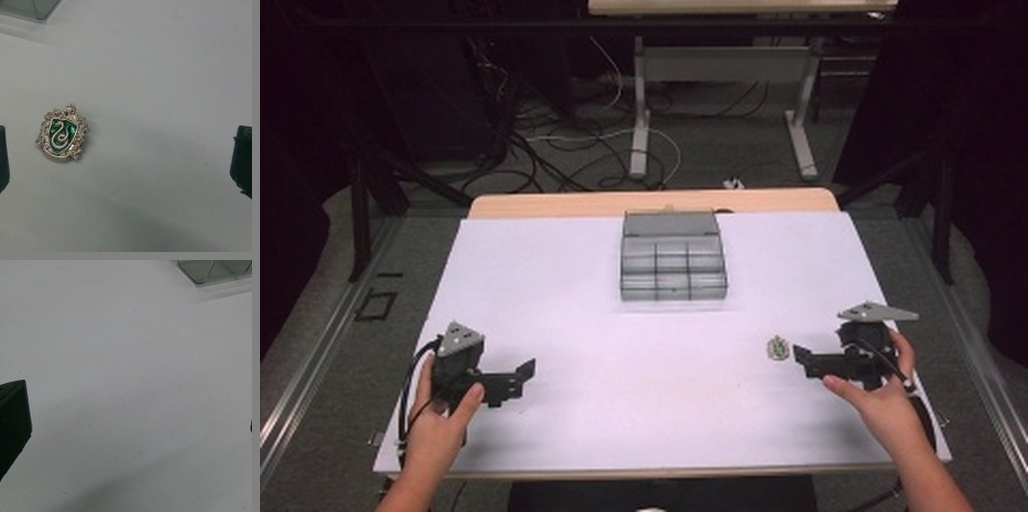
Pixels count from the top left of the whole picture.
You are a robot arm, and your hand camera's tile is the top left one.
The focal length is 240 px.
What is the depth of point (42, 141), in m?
0.165
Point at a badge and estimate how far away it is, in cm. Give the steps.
Location: (62, 133)
Edge pixels: (56, 157), (71, 103)
Apparent size = √((71 − 56)² + (157 − 103)²) = 56 px
True size ≈ 3.8 cm
Distance = focal length × true size ÷ apparent size = 240 × 3.8 ÷ 56 = 16.3 cm
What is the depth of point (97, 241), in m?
0.138
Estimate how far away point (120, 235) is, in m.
0.140
